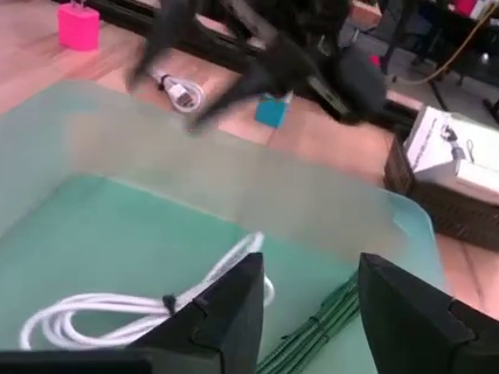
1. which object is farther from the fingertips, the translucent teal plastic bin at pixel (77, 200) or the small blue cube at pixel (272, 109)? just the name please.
small blue cube
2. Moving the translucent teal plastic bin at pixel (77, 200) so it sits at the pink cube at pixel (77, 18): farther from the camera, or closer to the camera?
farther
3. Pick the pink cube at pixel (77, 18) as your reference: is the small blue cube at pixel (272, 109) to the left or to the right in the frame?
right
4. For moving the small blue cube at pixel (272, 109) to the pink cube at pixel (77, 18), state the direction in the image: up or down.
up
